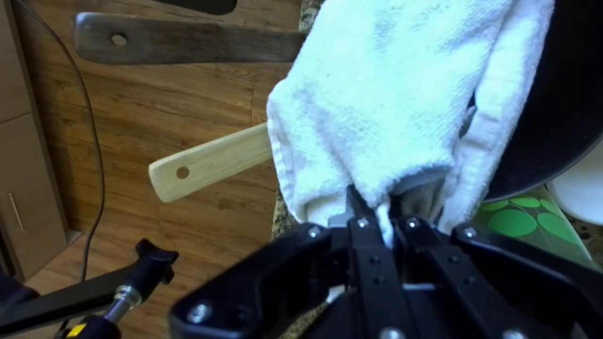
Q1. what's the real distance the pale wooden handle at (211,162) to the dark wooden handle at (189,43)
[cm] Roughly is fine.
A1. 7

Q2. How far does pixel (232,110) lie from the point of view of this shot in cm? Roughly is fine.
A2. 142

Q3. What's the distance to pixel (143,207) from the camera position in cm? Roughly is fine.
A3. 181

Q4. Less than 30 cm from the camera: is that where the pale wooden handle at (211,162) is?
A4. Yes.

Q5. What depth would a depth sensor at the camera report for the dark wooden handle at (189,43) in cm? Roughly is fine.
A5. 19

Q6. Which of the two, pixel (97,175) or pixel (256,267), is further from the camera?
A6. pixel (97,175)

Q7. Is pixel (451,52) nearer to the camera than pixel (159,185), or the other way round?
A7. pixel (451,52)

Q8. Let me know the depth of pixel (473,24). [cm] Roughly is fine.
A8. 14

